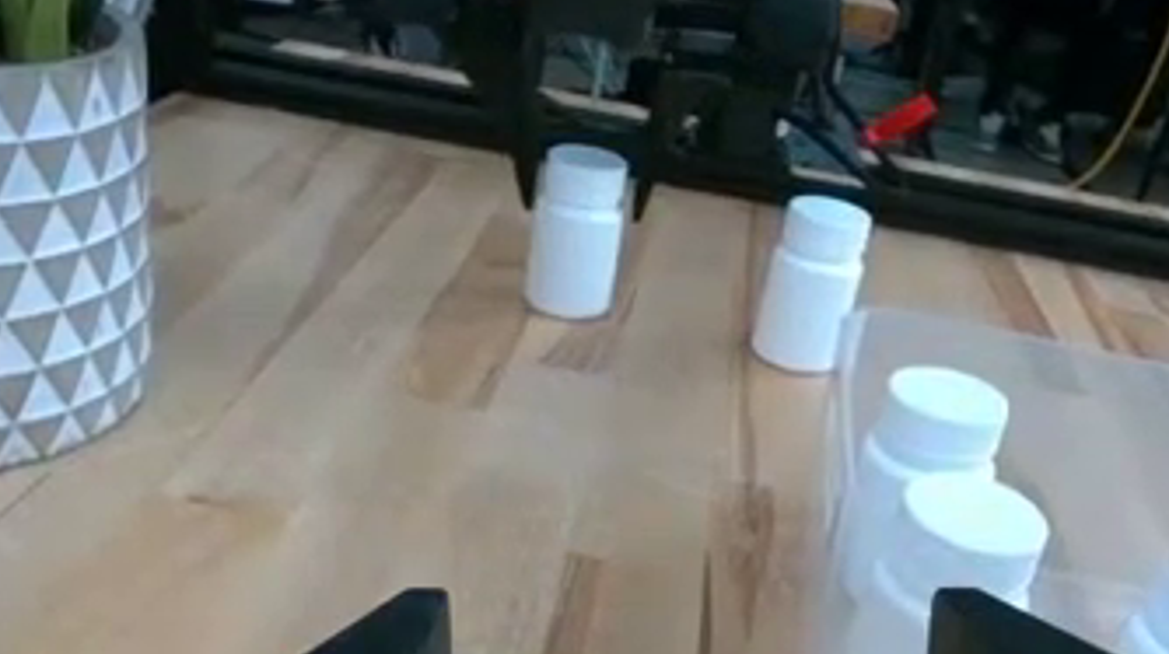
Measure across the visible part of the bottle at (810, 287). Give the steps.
Actual size ≈ 7.8 cm
Opposite edges: (786, 369), (837, 202)
Size in pixels = √((837 - 786)² + (369 - 202)²) = 175 px
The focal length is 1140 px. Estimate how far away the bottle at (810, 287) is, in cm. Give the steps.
Depth = focal length × actual size / size in pixels = 1140 × 7.8 / 175 = 50.8 cm
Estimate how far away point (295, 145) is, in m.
0.69
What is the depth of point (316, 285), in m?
0.52
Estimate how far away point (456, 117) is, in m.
0.74
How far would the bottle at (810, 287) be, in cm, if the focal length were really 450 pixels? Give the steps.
Depth = focal length × actual size / size in pixels = 450 × 7.8 / 175 = 20.1 cm
